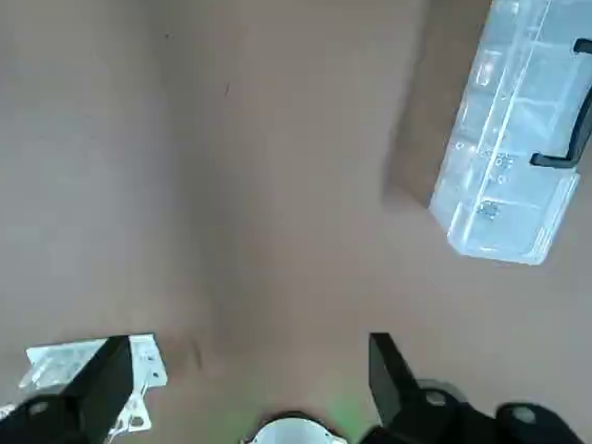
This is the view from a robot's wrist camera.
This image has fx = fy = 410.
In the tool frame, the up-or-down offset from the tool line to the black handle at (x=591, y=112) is 4.2 inches up.
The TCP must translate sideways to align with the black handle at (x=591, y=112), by 13.0 inches right.
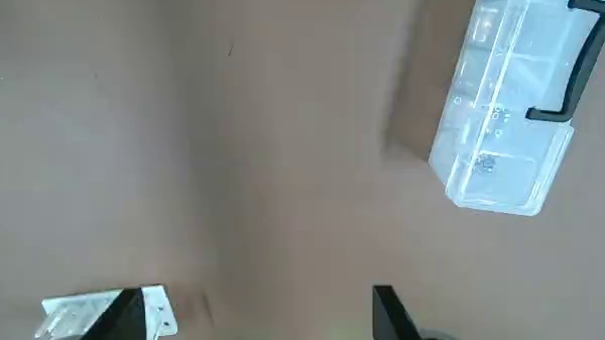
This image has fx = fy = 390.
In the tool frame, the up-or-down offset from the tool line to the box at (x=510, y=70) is 4.4 inches up.
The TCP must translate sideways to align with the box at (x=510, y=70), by 10.3 inches right.
